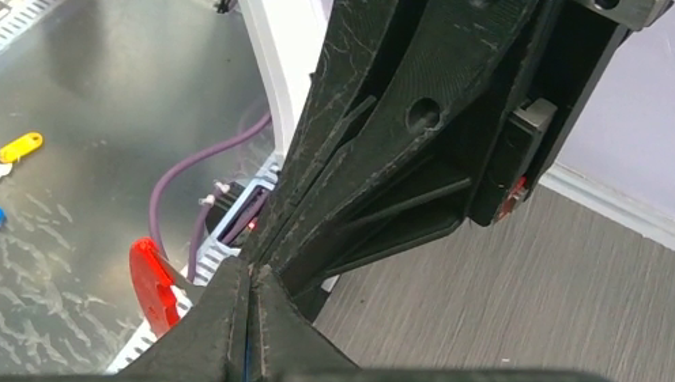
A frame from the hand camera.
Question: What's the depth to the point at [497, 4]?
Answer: 13.2 cm.

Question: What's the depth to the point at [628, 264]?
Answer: 64.9 cm.

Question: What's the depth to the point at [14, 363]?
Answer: 45.6 cm.

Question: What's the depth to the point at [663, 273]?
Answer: 65.2 cm.

